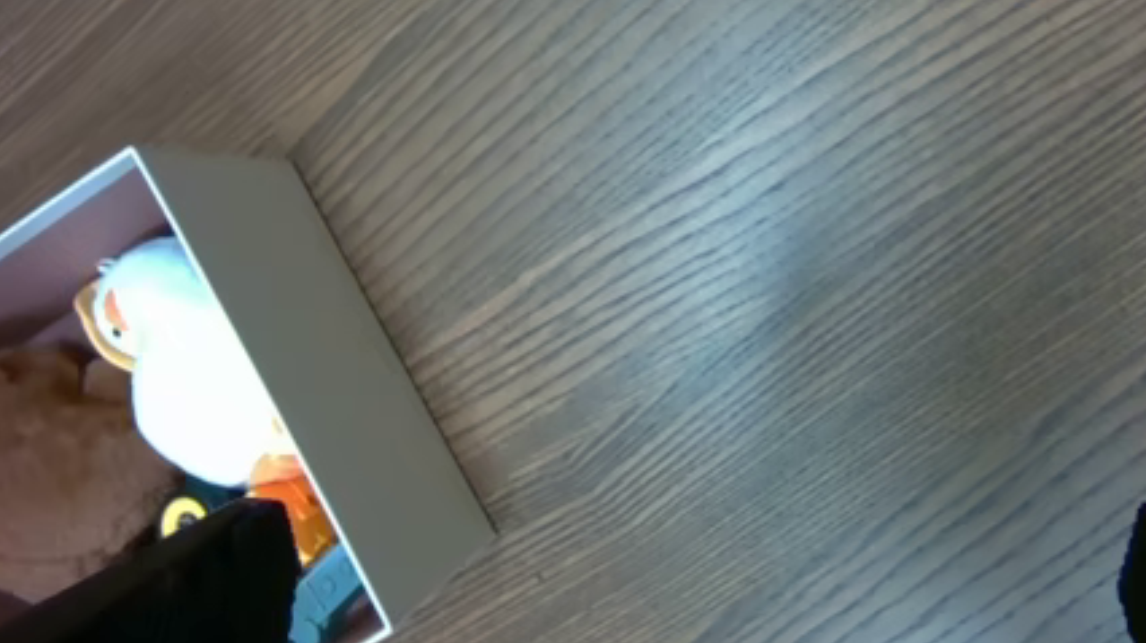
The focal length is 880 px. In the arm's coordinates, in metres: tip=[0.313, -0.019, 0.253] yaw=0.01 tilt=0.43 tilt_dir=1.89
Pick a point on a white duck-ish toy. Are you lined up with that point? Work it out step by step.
White duck-ish toy: at (154, 318)
Going straight down, the gripper lands at: (787, 304)
Offset right in the picture ≈ -0.238 m
Offset up in the picture ≈ -0.004 m
Picture right, in the arm's axes = (cos(yaw), sin(yaw)) = (cos(0.01), sin(0.01)) = (1.000, 0.010)
Picture up, in the arm's axes = (-sin(yaw), cos(yaw)) = (-0.010, 1.000)
Move = offset right · picture right + offset up · picture up = -0.238 · (1.000, 0.010) + (-0.004) · (-0.010, 1.000) = (-0.238, -0.006) m
Target = tip + move = (0.313, -0.019) + (-0.238, -0.006) = (0.075, -0.025) m
Length of the move = √((-0.238)² + (-0.006)²) = 0.238 m
Lined up (within 0.02 m)? 0.238 ≥ 0.02, so no
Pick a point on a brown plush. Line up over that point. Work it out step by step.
Brown plush: at (30, 480)
Going straight down, the gripper lands at: (787, 304)
Offset right in the picture ≈ -0.281 m
Offset up in the picture ≈ -0.064 m
Picture right, in the arm's axes = (cos(yaw), sin(yaw)) = (cos(0.01), sin(0.01)) = (1.000, 0.010)
Picture up, in the arm's axes = (-sin(yaw), cos(yaw)) = (-0.010, 1.000)
Move = offset right · picture right + offset up · picture up = -0.281 · (1.000, 0.010) + (-0.064) · (-0.010, 1.000) = (-0.280, -0.067) m
Target = tip + move = (0.313, -0.019) + (-0.280, -0.067) = (0.033, -0.086) m
Length of the move = √((-0.280)² + (-0.067)²) = 0.288 m
Lined up already (within 0.02 m)? 0.288 ≥ 0.02, so no
